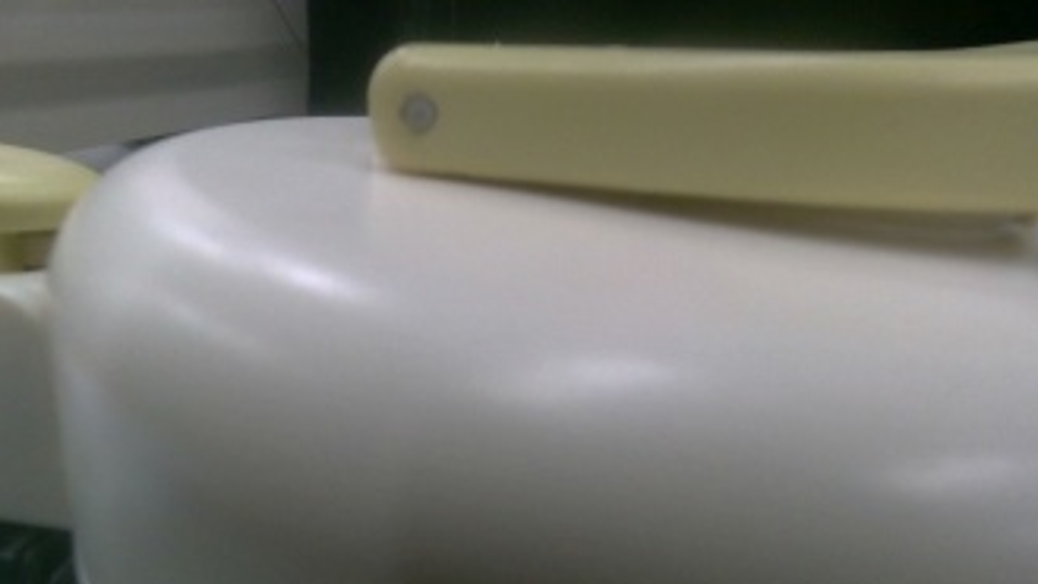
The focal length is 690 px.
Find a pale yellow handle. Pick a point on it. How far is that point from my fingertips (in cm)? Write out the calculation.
Where the fingertips would meet: at (497, 424), depth ≈ 11.4 cm
Pale yellow handle: at (537, 134), depth ≈ 6.2 cm
Ahead = object depth - fingertip depth = 6.2 - 11.4 = -5.2 cm
Right of the fingertips ≈ -0.1 cm
Down from the fingertips ≈ -3.0 cm
Distance = sqrt(ahead^2 + right^2 + down^2) = sqrt((-5.2)^2 + (-0.1)^2 + (-3.0)^2) = 6.0 cm
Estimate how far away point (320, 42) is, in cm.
130.7
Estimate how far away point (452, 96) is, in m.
0.063
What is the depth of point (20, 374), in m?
0.065
